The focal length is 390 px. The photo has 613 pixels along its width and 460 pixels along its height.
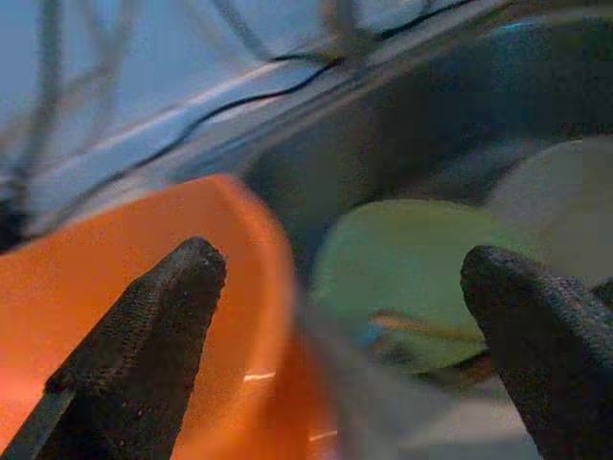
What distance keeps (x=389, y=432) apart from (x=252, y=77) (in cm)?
40.7

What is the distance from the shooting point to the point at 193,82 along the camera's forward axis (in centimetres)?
43.5

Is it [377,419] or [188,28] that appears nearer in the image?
[377,419]

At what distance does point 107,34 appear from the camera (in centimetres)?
35.9

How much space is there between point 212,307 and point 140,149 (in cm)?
39.1

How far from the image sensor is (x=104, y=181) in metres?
0.424

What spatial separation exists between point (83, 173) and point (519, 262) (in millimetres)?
444

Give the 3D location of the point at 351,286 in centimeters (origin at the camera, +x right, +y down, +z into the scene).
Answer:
(4.8, 6.2, 44.1)

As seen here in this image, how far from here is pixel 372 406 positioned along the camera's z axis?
0.183 m

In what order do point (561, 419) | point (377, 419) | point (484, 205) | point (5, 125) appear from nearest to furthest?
point (561, 419)
point (377, 419)
point (5, 125)
point (484, 205)

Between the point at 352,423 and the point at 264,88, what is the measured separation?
396 mm

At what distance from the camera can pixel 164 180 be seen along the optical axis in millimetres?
396

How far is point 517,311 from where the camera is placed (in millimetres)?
80

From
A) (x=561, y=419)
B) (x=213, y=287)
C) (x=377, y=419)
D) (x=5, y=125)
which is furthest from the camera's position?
(x=5, y=125)

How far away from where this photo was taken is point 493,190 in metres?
0.511

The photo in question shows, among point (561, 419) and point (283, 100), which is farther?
point (283, 100)

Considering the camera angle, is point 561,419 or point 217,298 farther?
point 217,298

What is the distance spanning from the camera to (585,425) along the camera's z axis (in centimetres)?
6.3

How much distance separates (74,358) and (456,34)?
529mm

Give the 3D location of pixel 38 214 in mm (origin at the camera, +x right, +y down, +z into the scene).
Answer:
(-277, -18, 396)

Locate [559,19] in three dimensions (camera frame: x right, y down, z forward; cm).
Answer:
(29.0, -24.5, 44.6)

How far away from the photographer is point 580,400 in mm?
64
